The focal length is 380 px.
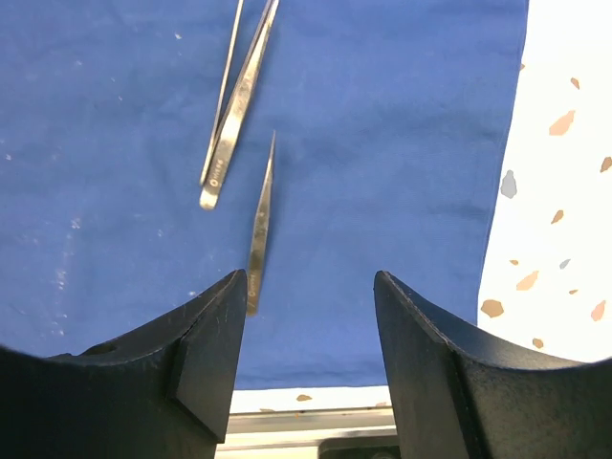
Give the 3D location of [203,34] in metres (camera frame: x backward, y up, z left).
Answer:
(-0.212, 0.114, 0.063)

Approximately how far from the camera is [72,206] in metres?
0.238

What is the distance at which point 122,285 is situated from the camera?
0.850 feet

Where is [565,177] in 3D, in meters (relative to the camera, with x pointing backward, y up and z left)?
(-0.270, 0.042, -0.183)

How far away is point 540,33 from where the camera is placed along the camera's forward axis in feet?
0.774

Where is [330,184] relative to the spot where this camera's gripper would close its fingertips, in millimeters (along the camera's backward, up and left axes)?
(-100, 52, -12)

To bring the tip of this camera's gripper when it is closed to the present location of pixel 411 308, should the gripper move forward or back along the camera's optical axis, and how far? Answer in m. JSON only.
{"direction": "back", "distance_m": 0.047}

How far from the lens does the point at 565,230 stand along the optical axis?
0.284m

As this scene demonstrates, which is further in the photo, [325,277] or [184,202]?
[325,277]

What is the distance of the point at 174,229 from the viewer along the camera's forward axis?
25.0cm

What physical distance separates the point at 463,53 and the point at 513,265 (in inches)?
6.31

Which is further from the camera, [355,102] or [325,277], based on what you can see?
[325,277]

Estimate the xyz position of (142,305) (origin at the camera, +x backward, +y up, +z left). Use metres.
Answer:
(-0.265, -0.050, 0.121)

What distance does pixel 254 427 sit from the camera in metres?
0.314

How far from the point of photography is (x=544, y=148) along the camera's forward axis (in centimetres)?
26.1

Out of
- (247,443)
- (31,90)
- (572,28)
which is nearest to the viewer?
(31,90)

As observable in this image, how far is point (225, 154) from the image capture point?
0.235 m

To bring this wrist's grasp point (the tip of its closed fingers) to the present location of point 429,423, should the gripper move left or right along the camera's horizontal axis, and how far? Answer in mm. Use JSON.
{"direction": "right", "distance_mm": 27}

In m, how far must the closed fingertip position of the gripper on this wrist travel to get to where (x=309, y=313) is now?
0.134

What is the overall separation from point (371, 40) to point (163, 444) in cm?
22.5

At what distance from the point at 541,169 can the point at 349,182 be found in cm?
14.0

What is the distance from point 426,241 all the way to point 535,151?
0.098 meters

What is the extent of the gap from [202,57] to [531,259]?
272 mm

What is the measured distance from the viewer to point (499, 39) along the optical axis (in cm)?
22.7

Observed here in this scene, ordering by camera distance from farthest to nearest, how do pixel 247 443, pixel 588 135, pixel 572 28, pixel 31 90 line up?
1. pixel 247 443
2. pixel 588 135
3. pixel 572 28
4. pixel 31 90

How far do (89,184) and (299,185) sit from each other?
132mm

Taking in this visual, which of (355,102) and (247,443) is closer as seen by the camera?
(355,102)
